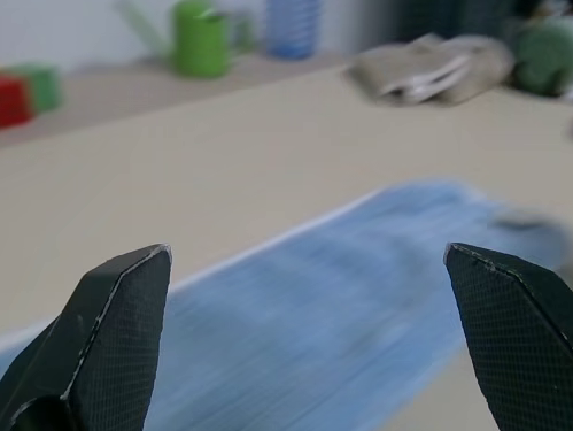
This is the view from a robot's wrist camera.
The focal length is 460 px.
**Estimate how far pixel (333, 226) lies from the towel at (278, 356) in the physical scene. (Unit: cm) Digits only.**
11

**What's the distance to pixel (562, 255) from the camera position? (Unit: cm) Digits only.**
27

